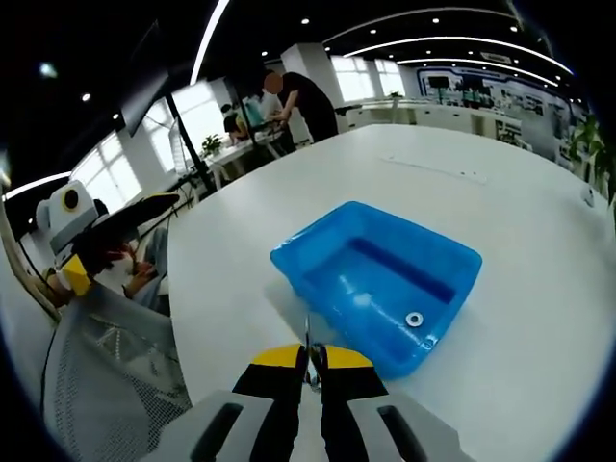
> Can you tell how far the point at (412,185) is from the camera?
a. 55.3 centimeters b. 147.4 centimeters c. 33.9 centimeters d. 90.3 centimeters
c
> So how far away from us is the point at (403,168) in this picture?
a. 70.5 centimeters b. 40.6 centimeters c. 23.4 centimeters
b
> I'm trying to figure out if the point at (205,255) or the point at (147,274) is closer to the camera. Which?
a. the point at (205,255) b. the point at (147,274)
a
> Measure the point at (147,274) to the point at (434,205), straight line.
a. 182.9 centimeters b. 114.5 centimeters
b
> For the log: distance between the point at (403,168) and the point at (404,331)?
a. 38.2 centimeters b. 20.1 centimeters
a
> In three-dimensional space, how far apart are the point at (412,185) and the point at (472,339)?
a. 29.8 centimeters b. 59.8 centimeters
a
